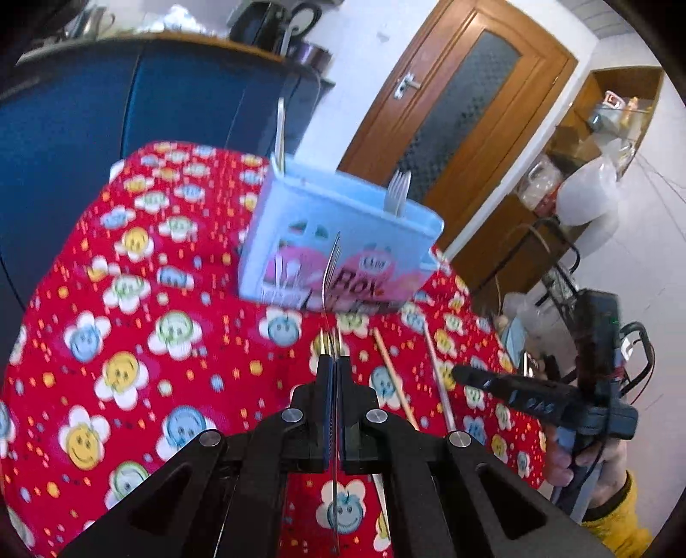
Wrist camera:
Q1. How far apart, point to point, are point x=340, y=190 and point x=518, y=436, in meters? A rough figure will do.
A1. About 0.36 m apart.

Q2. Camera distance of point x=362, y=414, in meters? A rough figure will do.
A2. About 0.08 m from the camera.

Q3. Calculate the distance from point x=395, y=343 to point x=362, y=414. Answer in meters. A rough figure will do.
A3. About 0.18 m.

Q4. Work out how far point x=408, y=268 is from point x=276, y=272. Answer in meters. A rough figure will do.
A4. It's about 0.12 m.

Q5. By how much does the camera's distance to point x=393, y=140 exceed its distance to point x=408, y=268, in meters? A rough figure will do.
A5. Close to 1.06 m.

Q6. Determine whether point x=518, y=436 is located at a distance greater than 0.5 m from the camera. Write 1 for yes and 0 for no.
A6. 0

